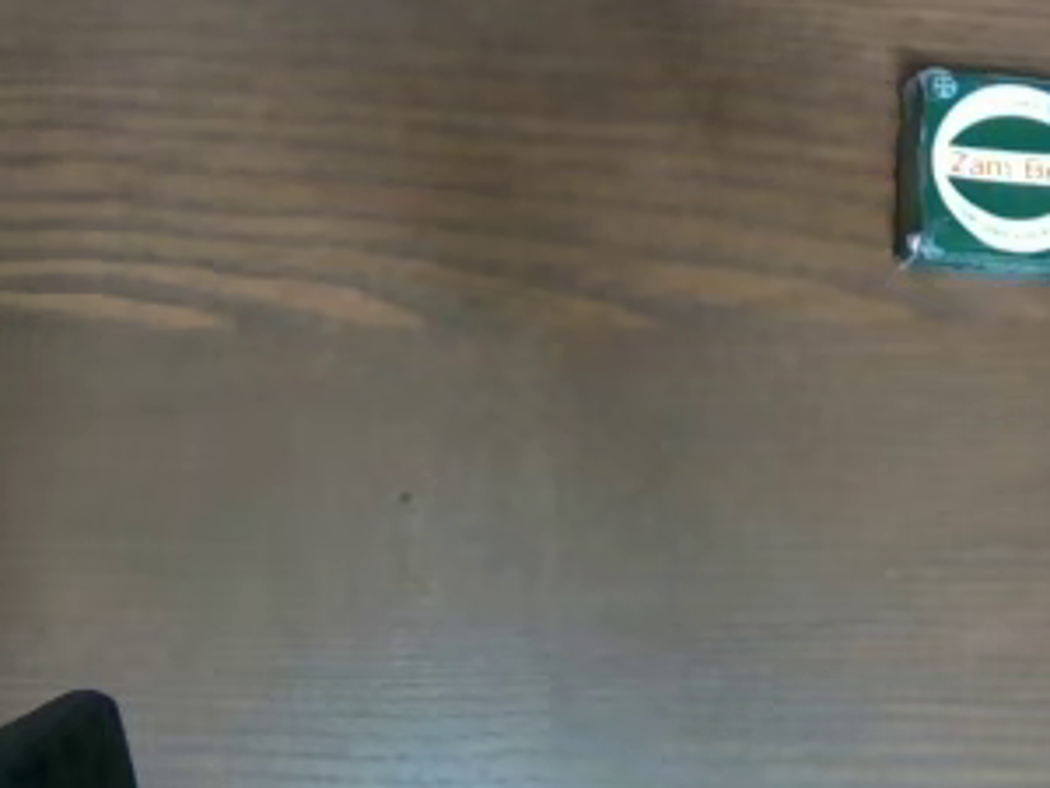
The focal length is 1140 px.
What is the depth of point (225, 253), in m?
0.36
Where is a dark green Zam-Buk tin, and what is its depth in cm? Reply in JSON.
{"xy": [999, 131], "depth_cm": 36.4}
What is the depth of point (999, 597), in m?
0.37
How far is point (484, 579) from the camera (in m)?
0.35
